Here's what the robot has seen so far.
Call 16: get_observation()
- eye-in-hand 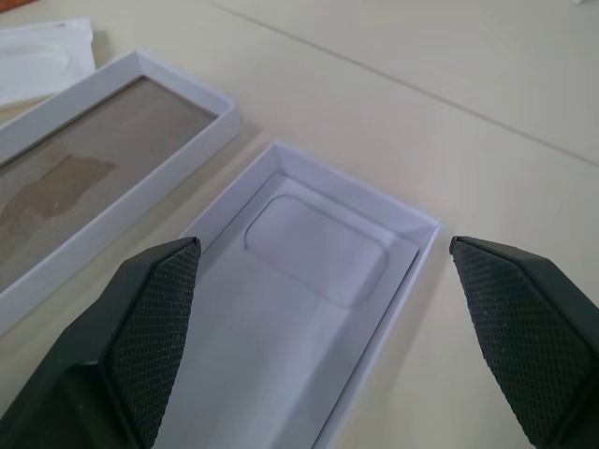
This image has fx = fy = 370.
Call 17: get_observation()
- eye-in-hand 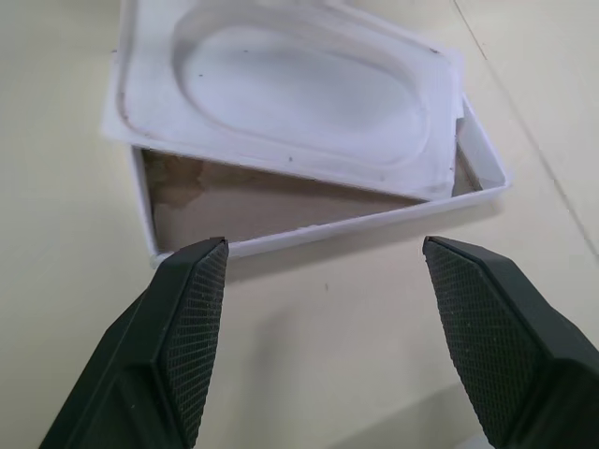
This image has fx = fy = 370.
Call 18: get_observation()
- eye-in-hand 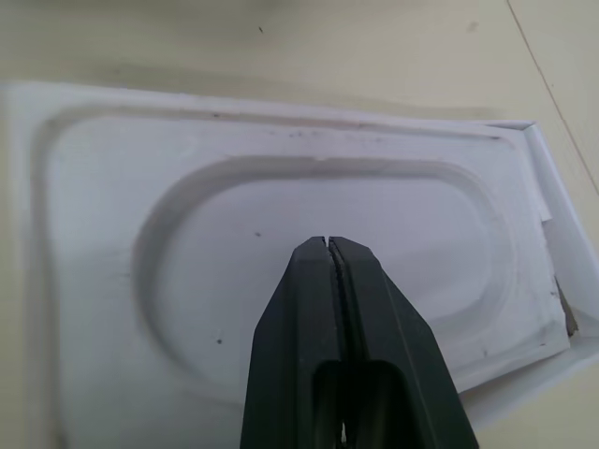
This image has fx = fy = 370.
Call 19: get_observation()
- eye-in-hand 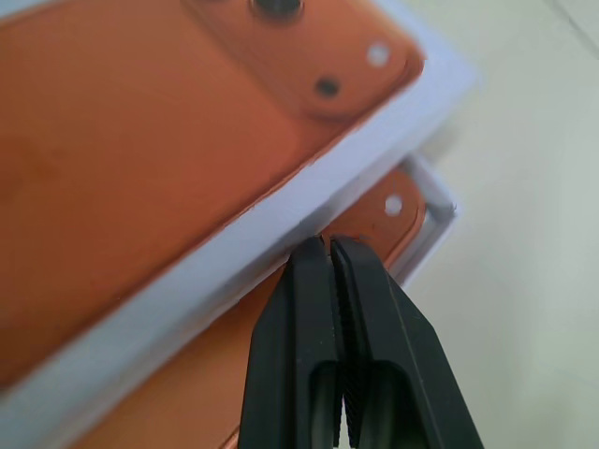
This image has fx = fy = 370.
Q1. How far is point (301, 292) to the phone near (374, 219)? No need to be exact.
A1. Just about 5 cm.

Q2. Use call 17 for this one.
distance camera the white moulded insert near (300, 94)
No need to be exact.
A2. 17 cm from the camera.

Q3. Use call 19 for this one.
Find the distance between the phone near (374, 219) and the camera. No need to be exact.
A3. Roughly 11 cm.

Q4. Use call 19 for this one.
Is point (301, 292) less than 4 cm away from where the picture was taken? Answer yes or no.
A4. no

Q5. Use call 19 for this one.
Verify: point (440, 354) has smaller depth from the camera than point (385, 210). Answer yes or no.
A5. yes

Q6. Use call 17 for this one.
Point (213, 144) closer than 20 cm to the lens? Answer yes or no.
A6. yes

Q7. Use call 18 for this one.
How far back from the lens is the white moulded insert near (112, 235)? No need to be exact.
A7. I'd estimate 8 cm.

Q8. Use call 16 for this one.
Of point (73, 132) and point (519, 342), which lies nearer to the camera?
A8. The nearer one is point (519, 342).

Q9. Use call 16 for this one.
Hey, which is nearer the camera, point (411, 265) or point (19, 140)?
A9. Closer: point (411, 265)

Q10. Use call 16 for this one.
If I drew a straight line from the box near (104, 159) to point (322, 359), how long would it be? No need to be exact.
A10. They're about 17 cm apart.

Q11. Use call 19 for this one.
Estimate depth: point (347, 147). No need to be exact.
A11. The depth is 9 cm.

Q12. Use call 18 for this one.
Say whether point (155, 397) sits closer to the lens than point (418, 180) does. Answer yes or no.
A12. yes

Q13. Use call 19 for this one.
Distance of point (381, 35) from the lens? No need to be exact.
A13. Depth: 10 cm.

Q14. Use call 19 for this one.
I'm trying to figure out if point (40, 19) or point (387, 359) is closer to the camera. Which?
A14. Going with point (387, 359).

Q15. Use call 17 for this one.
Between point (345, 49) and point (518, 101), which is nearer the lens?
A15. Point (345, 49) is closer.

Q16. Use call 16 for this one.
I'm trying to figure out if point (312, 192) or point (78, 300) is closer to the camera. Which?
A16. Point (78, 300) is closer.

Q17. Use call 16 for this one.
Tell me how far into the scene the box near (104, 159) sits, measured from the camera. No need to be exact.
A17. That's 22 cm.

